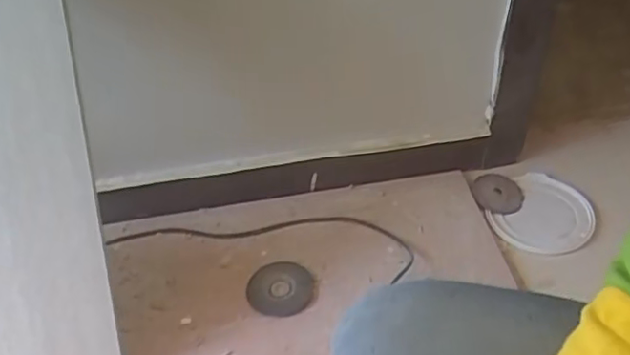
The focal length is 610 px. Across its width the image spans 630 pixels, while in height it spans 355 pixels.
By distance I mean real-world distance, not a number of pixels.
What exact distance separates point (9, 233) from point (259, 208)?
0.390 m

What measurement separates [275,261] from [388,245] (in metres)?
0.181

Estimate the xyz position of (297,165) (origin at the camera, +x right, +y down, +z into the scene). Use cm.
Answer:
(-2.9, -2.0, 99.4)

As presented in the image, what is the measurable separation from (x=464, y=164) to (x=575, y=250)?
23.1cm

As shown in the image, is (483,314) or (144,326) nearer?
(483,314)

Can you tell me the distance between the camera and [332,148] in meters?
1.026

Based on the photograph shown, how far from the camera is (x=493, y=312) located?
1.307 ft

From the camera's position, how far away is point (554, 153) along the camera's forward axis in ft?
3.629

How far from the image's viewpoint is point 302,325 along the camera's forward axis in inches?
34.25

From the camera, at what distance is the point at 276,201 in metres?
1.049

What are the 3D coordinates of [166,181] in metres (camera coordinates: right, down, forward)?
(-0.242, 0.007, 0.989)

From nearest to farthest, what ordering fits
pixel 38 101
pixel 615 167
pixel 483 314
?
1. pixel 483 314
2. pixel 38 101
3. pixel 615 167

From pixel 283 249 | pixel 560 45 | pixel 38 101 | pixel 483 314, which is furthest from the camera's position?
pixel 560 45

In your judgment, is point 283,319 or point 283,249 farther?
point 283,249

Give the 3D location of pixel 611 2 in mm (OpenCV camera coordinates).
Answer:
(661, -390, 1351)

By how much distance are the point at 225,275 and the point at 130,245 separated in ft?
0.598

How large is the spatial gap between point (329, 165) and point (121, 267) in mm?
379

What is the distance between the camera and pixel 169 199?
1.021 metres

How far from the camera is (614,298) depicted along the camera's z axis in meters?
0.310

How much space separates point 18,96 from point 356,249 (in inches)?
20.84

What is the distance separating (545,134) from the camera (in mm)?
1114

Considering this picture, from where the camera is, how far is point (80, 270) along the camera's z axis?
80.2 cm

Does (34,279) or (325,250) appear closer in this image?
(34,279)
